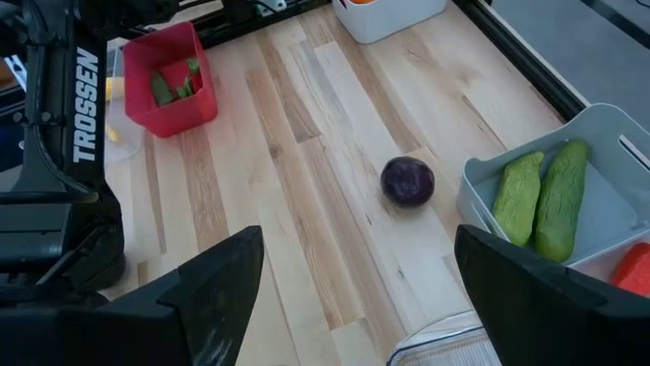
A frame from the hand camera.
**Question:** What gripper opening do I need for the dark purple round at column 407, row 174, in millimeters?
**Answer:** Approx. 63mm.

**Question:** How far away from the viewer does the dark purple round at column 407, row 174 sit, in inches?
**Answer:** Approx. 15.4in.

